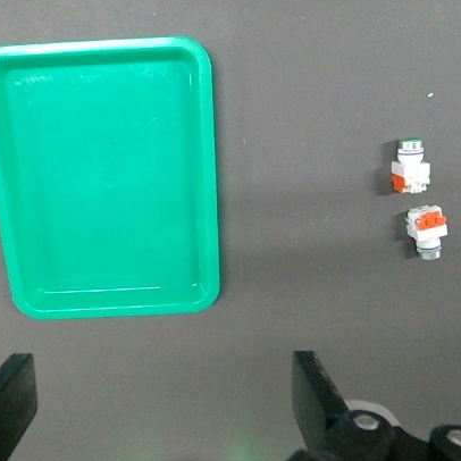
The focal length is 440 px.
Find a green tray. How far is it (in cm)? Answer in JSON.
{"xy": [98, 177], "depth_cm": 54.0}
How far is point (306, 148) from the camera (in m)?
0.536
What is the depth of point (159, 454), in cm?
66.0
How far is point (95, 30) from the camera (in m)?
0.495
